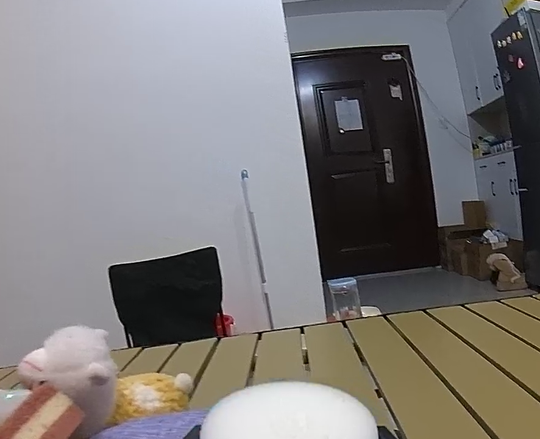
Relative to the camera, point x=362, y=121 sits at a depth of 4.08 meters.
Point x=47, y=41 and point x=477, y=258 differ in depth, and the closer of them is point x=47, y=41.
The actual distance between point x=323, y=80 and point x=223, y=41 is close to 2.45 meters.
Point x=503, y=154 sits 3.38 meters from the camera.
